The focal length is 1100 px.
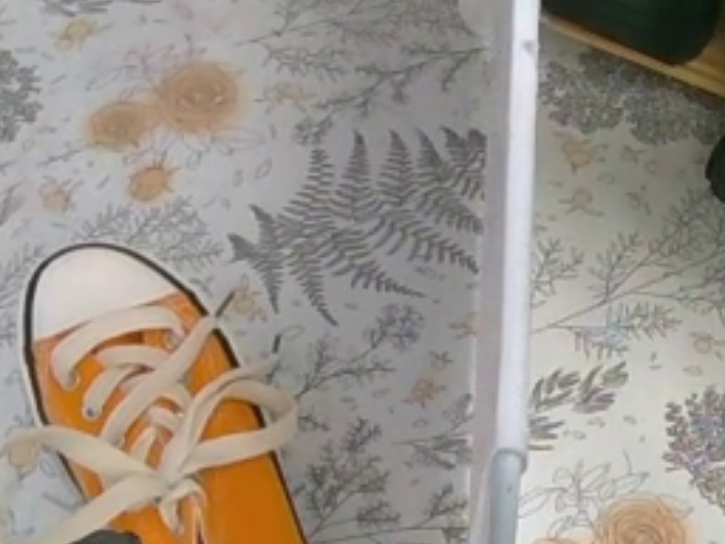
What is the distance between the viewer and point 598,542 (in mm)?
452

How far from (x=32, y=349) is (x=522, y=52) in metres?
0.344

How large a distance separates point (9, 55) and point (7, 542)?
0.263 m

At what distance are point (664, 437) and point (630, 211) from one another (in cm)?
12.1

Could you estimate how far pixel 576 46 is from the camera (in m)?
0.591

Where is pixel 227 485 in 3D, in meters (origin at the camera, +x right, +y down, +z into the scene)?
(-0.051, 0.082, 0.424)

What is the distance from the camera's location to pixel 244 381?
45.9 centimetres

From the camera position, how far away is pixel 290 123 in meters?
0.575

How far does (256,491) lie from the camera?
0.428 m

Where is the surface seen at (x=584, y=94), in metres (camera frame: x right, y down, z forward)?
(0.116, -0.090, 0.576)

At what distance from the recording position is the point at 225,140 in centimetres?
57.1

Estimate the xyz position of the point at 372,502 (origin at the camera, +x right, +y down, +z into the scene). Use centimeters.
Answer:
(0.5, 9.9, 46.8)

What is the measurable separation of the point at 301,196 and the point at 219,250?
4.8 centimetres

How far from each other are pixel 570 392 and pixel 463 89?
0.586ft

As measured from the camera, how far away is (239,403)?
18.03 inches

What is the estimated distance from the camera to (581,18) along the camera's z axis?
0.545 metres

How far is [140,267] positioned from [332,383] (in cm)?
9.6

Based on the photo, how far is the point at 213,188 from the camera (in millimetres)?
557
